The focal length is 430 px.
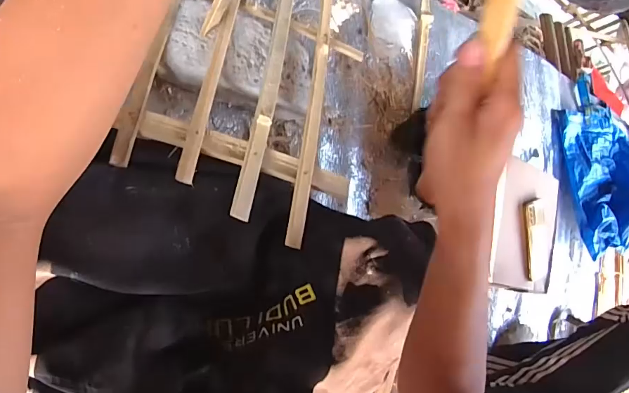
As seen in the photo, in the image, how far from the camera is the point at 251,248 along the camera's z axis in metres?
0.506

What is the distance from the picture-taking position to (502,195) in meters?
0.790

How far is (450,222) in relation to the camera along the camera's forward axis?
293 millimetres

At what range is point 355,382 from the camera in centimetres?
50.3

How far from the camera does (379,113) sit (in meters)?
0.779

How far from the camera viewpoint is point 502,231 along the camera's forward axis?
776mm

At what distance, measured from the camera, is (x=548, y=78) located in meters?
1.095

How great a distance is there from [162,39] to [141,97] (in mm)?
95

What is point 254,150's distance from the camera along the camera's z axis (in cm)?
53.1

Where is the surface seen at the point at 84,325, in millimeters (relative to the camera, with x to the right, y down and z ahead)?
(-239, 140, 398)

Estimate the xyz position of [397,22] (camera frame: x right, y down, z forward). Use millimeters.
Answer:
(187, -350, 830)

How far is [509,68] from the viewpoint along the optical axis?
0.249 meters

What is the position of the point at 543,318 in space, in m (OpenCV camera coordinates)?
(0.646, 0.314, 1.027)
